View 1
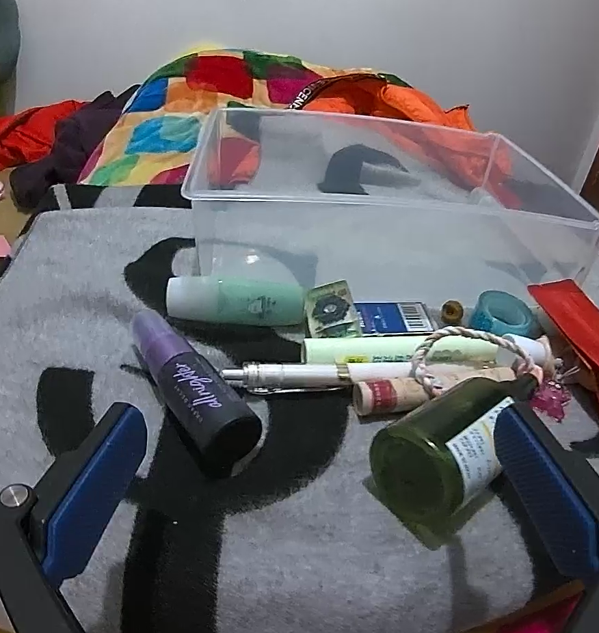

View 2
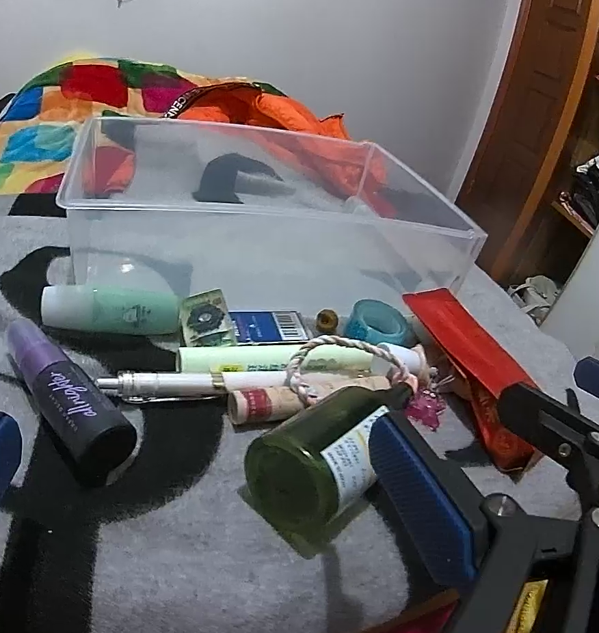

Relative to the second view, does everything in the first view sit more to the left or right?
right
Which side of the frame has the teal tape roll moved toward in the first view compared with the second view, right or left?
right
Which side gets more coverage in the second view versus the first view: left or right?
right
